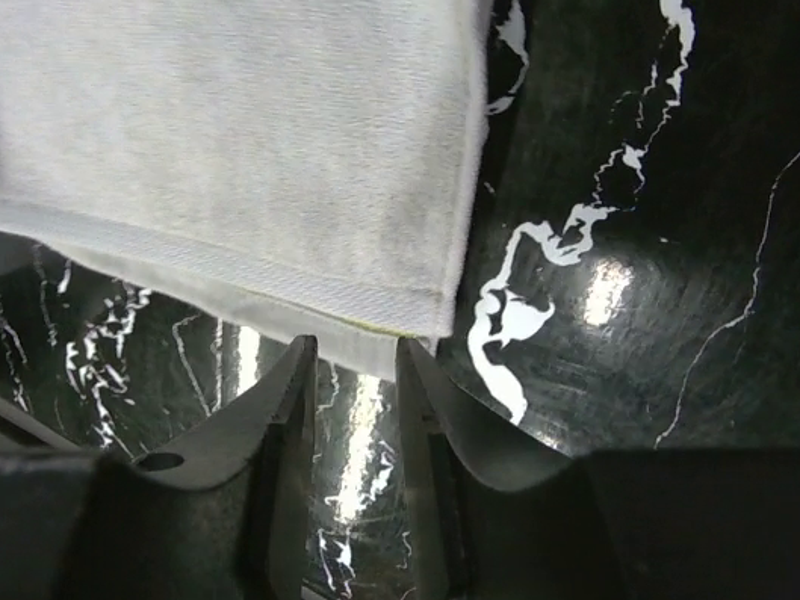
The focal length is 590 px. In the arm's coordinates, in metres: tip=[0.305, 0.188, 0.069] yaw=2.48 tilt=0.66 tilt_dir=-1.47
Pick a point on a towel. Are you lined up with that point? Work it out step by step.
Towel: pixel (221, 100)
Spot straight below the gripper: (431, 278)
Offset right in the image ≈ -0.076 m
Offset up in the image ≈ 0.052 m
Image right, in the arm's axes = (cos(yaw), sin(yaw)) = (cos(2.48), sin(2.48)) = (-0.789, 0.614)
Image up, in the arm's axes = (-sin(yaw), cos(yaw)) = (-0.614, -0.789)
Move = offset right * image right + offset up * image up = -0.076 * (-0.789, 0.614) + 0.052 * (-0.614, -0.789) = (0.028, -0.088) m
New position = tip + move = (0.305, 0.188) + (0.028, -0.088) = (0.333, 0.100) m
Length of the move = sqrt(0.028^2 + (-0.088)^2) = 0.092 m
Lined up (within 0.02 m)? 0.092 >= 0.02, so no
